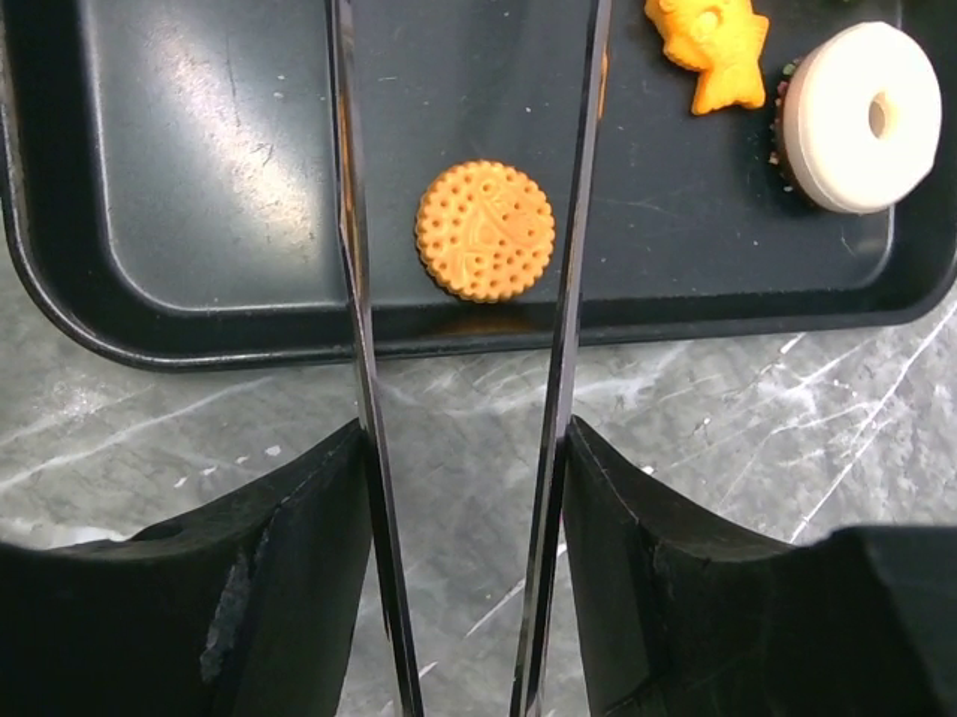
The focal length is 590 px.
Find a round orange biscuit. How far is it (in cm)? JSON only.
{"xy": [486, 230], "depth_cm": 19.6}
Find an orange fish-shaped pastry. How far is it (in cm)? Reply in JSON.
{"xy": [706, 51], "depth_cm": 21.5}
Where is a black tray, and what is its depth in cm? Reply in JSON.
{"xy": [196, 179], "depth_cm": 17.9}
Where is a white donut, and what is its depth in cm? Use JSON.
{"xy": [863, 114], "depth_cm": 21.7}
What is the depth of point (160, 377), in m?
0.182
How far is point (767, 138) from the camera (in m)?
0.241
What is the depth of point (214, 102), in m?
0.178
